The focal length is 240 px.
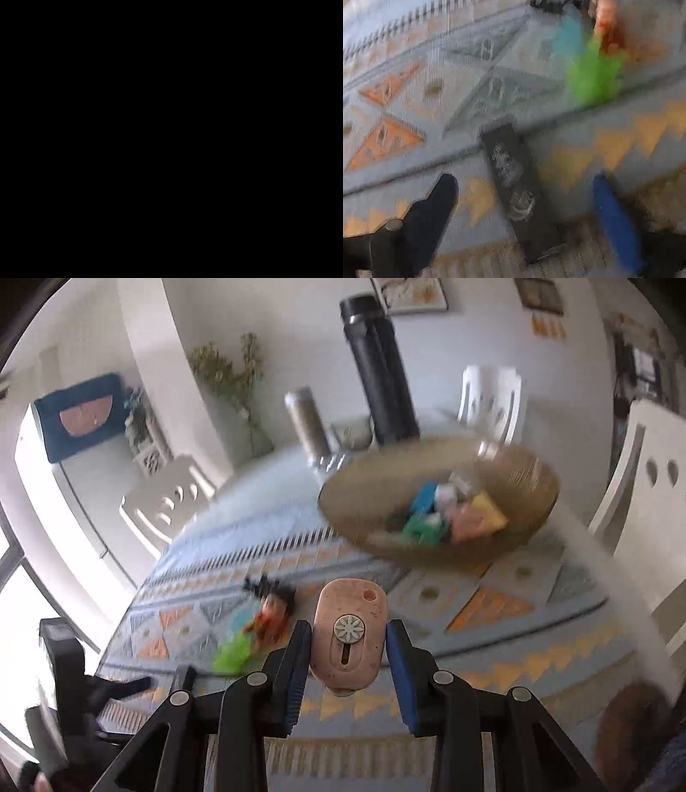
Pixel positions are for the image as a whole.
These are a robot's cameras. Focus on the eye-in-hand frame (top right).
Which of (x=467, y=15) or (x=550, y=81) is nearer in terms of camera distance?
(x=550, y=81)

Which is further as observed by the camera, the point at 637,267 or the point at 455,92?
the point at 455,92

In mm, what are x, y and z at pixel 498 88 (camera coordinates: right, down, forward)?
(-12, -36, 168)

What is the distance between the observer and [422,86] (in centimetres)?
18.5

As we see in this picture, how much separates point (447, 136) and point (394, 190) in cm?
5.4

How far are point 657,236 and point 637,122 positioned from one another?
8.4 cm

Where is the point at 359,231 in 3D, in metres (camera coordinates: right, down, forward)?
(-0.111, 0.070, 0.136)

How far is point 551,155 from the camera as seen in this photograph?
13.7 cm

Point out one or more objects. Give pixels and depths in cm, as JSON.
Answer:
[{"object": "green toy", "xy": [592, 76], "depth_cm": 13.8}]

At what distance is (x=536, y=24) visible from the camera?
0.194m

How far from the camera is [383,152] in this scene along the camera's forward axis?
163mm

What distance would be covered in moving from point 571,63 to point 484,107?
66mm

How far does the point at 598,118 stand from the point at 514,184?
2.58 inches

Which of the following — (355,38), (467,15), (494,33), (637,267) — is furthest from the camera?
(355,38)

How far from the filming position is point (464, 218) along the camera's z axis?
5.12 inches

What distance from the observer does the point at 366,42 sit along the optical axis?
0.250 m

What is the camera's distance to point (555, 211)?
0.122 m

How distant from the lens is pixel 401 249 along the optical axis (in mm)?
67
